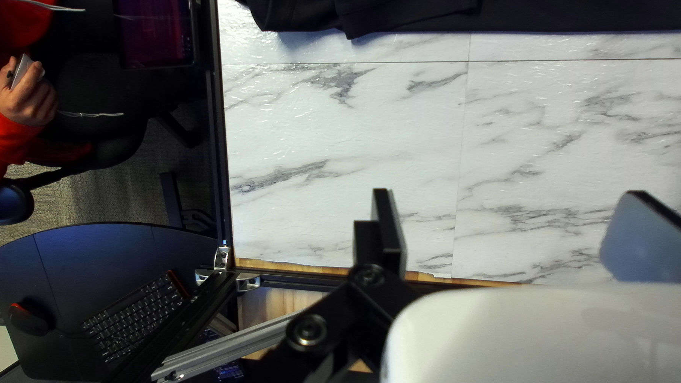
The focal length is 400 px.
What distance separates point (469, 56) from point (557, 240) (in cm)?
25.2

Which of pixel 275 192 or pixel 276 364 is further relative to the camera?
pixel 275 192

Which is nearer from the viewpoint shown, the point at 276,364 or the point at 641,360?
the point at 641,360

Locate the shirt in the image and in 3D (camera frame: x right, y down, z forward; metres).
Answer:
(406, 9), at (0.074, -0.204, 0.451)

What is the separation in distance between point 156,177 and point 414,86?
4.319 feet

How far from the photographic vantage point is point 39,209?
5.376 ft

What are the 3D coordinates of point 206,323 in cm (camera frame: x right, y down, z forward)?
(-15.8, 15.6, 46.4)

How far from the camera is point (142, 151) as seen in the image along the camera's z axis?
1.508 meters

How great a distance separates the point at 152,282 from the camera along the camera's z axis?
2.721 feet

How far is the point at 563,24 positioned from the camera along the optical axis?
436mm

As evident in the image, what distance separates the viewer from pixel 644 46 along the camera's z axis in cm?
43.6

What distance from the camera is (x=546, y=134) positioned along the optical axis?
18.62 inches

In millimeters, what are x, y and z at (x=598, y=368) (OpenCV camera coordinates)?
(42, 29, 64)

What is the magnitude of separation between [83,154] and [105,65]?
0.262 m

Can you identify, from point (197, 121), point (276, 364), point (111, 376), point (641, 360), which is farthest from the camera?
point (197, 121)

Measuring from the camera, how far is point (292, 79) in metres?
0.503

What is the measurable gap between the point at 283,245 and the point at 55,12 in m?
0.767

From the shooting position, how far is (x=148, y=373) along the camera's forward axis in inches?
14.40

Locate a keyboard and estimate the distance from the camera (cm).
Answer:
(134, 311), 85.0 cm
